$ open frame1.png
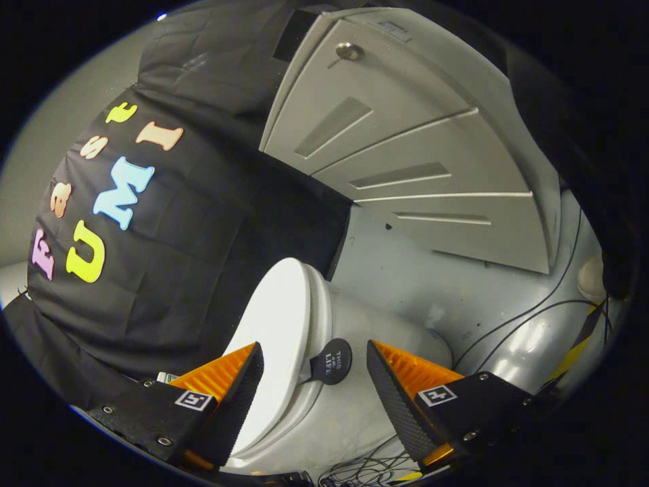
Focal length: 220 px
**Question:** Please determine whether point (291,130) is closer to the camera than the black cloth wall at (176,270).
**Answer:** yes

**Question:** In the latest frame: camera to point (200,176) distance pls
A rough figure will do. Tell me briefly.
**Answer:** Roughly 93 cm from the viewpoint.

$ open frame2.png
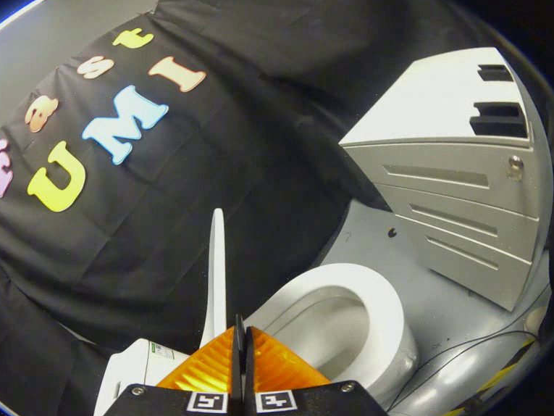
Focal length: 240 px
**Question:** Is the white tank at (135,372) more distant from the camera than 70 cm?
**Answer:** no

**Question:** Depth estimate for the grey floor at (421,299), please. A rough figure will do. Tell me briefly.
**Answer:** The depth is 66 cm.

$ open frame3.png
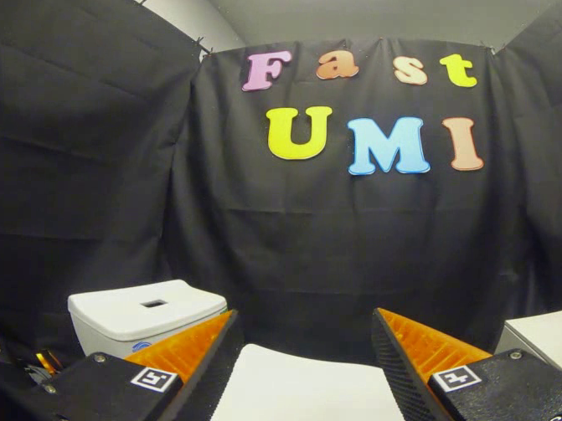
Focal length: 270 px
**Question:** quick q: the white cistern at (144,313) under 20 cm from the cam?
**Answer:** no

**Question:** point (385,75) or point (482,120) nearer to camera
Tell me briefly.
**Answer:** It looks like point (482,120) is nearer.

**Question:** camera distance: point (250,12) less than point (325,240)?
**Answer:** no

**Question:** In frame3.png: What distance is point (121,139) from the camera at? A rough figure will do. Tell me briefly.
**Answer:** Around 110 cm.

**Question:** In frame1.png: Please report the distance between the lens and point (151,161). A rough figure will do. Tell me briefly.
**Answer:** Around 80 cm.

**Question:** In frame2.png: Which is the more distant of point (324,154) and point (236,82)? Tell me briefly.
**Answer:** That's point (324,154).

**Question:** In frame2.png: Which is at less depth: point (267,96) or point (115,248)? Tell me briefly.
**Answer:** Closer: point (115,248)

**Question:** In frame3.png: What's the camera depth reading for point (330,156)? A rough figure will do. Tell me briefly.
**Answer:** About 119 cm.

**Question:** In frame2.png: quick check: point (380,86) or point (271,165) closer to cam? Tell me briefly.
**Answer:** It's point (380,86).

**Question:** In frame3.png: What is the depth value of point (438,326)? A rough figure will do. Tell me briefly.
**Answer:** It's about 99 cm away.

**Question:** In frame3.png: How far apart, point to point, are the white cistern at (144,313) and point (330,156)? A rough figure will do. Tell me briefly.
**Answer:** Looks like 102 cm.

